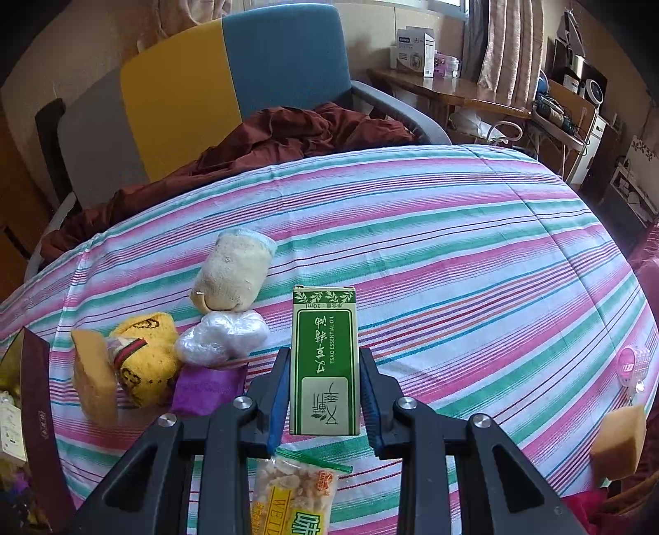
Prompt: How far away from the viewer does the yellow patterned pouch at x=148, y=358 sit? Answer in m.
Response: 0.140 metres or so.

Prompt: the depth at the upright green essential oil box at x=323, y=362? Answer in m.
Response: It's roughly 0.103 metres from the lens.

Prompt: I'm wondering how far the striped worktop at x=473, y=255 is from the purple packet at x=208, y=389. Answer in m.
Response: Roughly 0.256 metres.

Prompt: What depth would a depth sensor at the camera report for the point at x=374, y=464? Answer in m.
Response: 0.132 metres, roughly.

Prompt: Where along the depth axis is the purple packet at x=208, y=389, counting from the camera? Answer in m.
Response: Maybe 0.139 metres.

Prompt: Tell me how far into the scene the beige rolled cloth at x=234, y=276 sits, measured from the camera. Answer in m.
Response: Depth: 0.180 metres.

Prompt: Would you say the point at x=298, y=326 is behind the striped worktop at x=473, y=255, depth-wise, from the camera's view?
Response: No.

